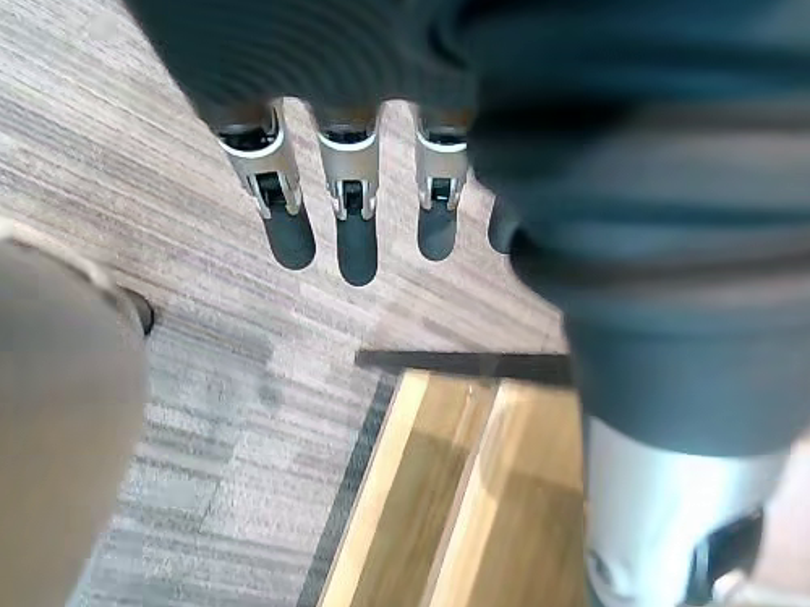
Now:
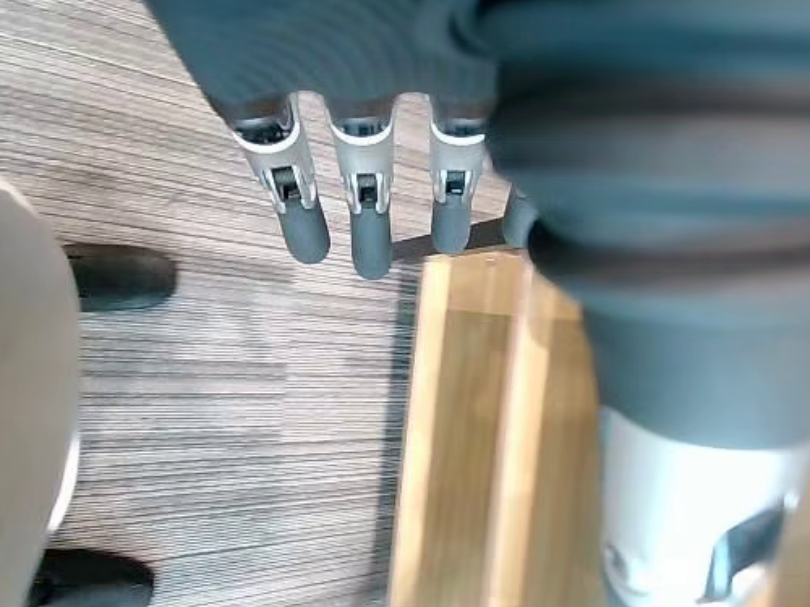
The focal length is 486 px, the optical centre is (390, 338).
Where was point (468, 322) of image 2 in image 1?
[433, 446]
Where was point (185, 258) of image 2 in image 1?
[167, 314]
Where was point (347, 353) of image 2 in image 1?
[301, 449]
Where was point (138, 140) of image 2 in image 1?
[160, 197]
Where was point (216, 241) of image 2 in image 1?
[202, 306]
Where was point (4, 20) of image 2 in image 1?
[72, 67]
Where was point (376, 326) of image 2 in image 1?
[339, 428]
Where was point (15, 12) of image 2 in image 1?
[83, 62]
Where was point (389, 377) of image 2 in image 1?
[337, 486]
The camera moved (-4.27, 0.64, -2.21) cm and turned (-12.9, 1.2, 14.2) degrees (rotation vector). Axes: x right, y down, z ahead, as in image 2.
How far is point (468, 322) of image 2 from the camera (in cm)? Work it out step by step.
Same point in image 1: (433, 446)
Lens distortion: small
Without the rotation = (433, 446) rotated by (12.9, -1.2, -14.2) degrees = (433, 324)
Parallax in x = 433 - 468 = -35 px
Pixels from centre = 433 - 390 = 43 px
Depth = (focal length × move right - pixels from centre × move ahead) / parallax = (486 × (-4.27) - 43 × (-2.21)) / (-35) = (-2075.22 - (-95.03)) / (-35) = -1980.19 / (-35) = 56.6 cm
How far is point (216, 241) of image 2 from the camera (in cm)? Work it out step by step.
Same point in image 1: (202, 306)
Lens distortion: small
Without the rotation = (202, 306) rotated by (12.9, -1.2, -14.2) degrees = (168, 244)
Parallax in x = 168 - 216 = -48 px
Pixels from centre = 168 - 390 = -222 px
Depth = (focal length × move right - pixels from centre × move ahead) / parallax = (486 × (-4.27) - (-222) × (-2.21)) / (-48) = (-2075.22 - 490.62) / (-48) = -2565.84 / (-48) = 53.5 cm
